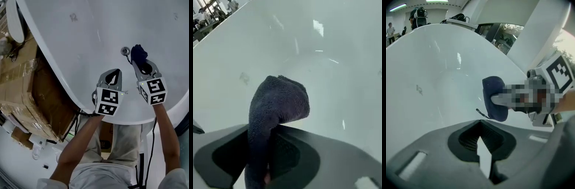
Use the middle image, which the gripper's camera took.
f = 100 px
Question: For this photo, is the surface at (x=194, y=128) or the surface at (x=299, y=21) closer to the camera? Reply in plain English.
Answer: Between the surface at (x=194, y=128) and the surface at (x=299, y=21), the one closer to the camera is the surface at (x=194, y=128).

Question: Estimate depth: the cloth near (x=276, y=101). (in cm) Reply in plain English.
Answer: The estimated depth of the cloth near (x=276, y=101) from the camera is 8.8 cm.

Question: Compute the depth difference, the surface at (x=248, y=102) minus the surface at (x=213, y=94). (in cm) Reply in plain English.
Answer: The camera's distance to the surface at (x=248, y=102) is greater than its distance to the surface at (x=213, y=94) by 15.5 cm.

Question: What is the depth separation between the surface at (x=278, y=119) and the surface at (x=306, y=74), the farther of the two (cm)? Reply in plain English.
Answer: Along the optical axis, the surface at (x=306, y=74) lies beyond the surface at (x=278, y=119) by 51.7 cm.

